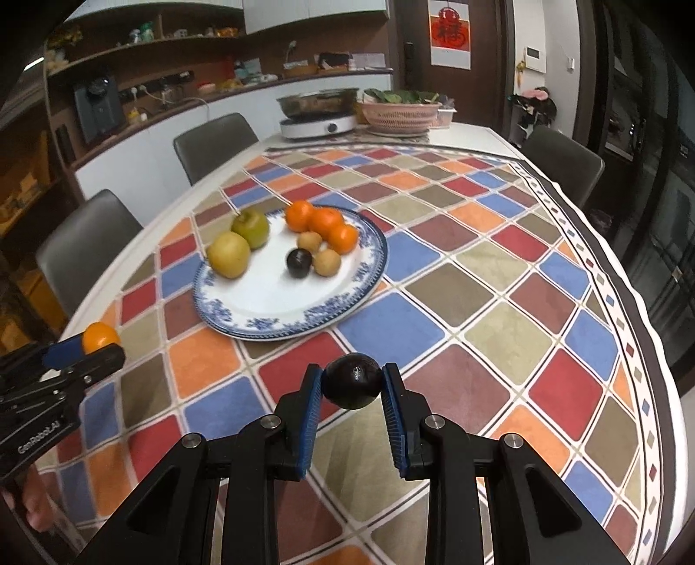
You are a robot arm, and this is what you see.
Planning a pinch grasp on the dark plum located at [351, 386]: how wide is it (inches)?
1.1 in
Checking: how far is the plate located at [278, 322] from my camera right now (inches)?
8.8 in
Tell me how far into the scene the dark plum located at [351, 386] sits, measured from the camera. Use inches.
4.1 in
